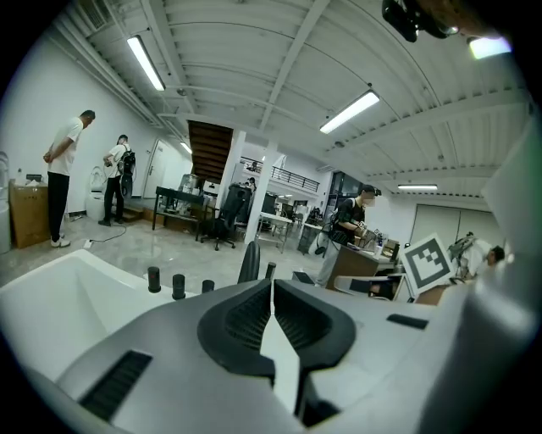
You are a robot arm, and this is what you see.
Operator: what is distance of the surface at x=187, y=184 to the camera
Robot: 3.52 m.
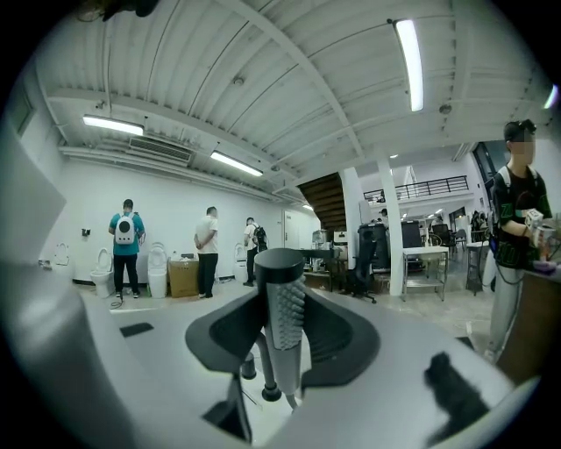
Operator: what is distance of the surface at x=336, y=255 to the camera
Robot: 2.59 m.
